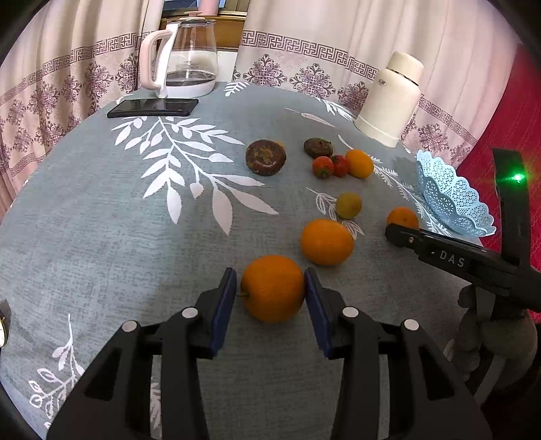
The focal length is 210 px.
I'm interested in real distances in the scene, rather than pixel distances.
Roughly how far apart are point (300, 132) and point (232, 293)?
298 millimetres

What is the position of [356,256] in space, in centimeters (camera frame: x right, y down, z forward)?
(7.8, 3.1, 17.2)

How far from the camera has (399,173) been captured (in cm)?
32.8

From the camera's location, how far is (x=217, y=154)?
0.758 ft

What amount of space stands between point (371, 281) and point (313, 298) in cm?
9.6

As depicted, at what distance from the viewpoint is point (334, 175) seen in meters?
0.259

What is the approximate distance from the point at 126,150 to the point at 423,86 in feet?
2.773

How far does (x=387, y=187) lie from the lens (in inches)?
10.81

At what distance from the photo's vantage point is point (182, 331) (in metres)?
0.062

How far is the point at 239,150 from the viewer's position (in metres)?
0.248

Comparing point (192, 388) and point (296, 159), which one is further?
point (296, 159)

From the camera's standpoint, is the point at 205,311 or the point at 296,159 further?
the point at 296,159

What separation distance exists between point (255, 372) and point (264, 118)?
13.96 inches

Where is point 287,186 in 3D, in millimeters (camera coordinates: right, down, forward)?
(20, -38, 219)

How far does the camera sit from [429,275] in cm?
17.4

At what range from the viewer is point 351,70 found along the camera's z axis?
0.512 m

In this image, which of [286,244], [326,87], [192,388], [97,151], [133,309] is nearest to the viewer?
[192,388]

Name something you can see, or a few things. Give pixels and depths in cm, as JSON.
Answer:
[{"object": "round table", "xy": [101, 220], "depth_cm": 13.5}]
